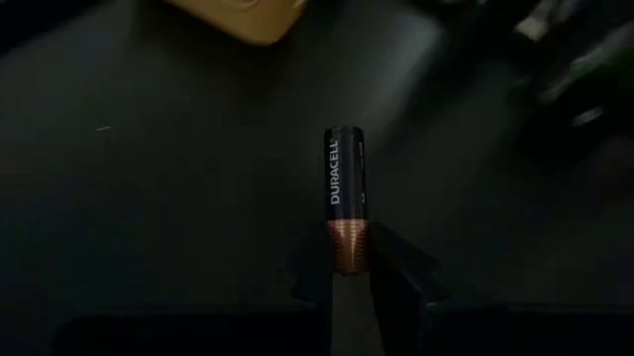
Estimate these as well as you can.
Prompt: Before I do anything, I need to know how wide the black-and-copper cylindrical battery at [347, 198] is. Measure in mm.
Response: roughly 13 millimetres

